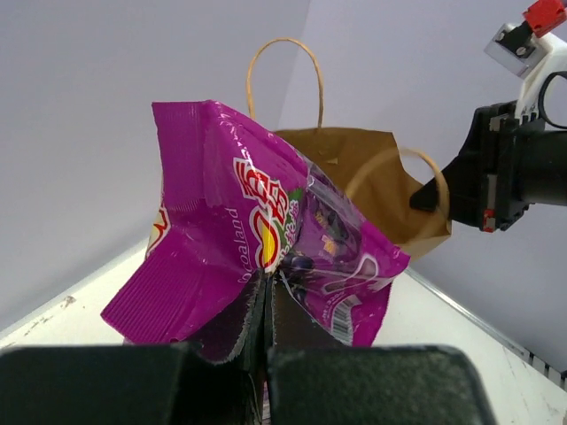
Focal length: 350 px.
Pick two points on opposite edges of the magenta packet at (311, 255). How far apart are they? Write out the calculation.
Physical size ~ 12.9 cm
Edge pixels: (158, 218), (396, 276)
Apparent size = sqrt((396 - 158)**2 + (276 - 218)**2) = 245 px
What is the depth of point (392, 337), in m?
0.57
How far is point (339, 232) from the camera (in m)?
0.18
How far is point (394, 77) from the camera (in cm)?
57.3
